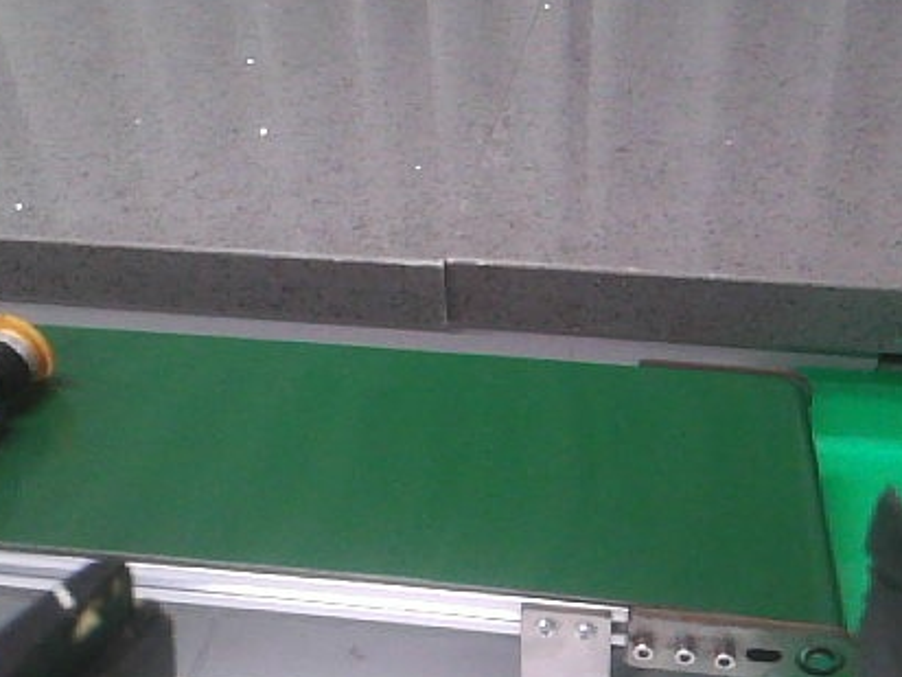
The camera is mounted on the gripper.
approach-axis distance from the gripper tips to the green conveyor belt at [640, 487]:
30 cm
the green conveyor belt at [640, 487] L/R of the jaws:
Right
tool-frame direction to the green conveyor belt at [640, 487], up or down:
Down
